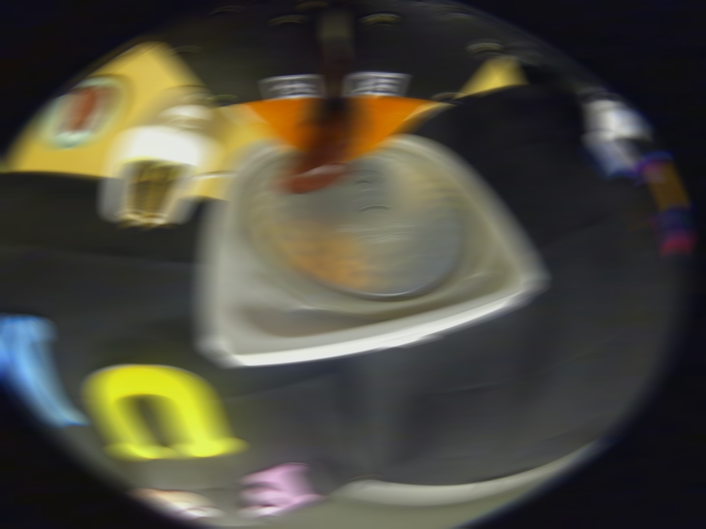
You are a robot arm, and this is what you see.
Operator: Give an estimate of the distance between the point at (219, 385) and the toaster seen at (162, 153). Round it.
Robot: 22 in.
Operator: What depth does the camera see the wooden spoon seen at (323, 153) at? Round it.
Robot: 3 in.
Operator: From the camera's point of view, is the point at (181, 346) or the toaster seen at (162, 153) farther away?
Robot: The point at (181, 346).
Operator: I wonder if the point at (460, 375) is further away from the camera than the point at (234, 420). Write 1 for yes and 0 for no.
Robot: 1
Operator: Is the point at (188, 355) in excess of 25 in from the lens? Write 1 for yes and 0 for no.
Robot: 0
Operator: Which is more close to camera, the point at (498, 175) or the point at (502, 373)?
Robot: The point at (502, 373).
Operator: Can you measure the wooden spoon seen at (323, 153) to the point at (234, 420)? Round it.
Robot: 26 in.
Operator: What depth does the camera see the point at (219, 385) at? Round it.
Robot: 17 in.
